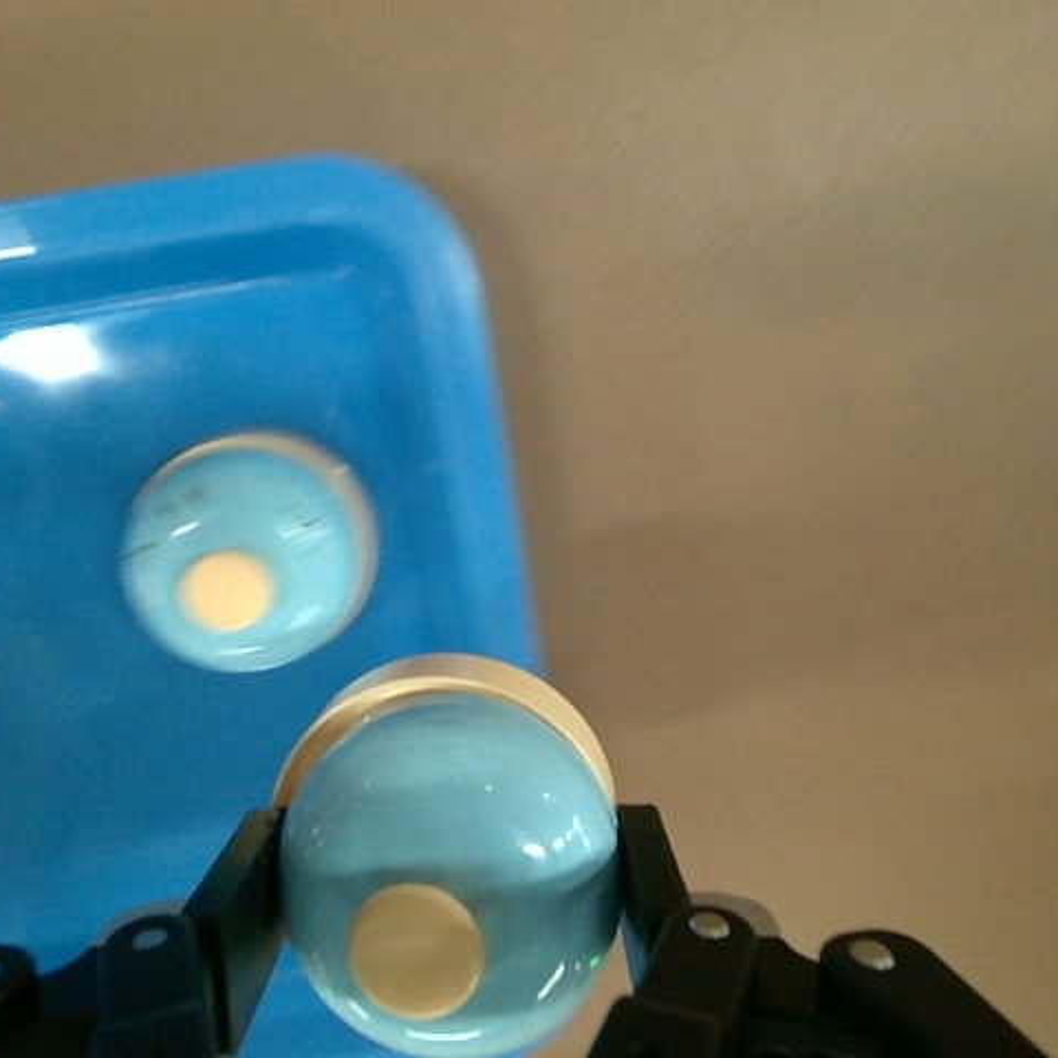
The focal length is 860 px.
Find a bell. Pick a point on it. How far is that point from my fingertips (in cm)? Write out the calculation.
Where the fingertips would meet: pixel (451, 843), depth ~ 16.4 cm
Bell: pixel (441, 871), depth ~ 12.4 cm
Ahead = object depth - fingertip depth = 12.4 - 16.4 = -4.0 cm
Right of the fingertips ~ 0.1 cm
Down from the fingertips ~ -1.0 cm
Distance = sqrt(ahead**2 + right**2 + down**2) = sqrt((-4.0)**2 + 0.1**2 + (-1.0)**2) = 4.1 cm
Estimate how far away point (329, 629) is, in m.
0.22
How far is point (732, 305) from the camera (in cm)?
23.6
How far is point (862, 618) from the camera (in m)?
0.26
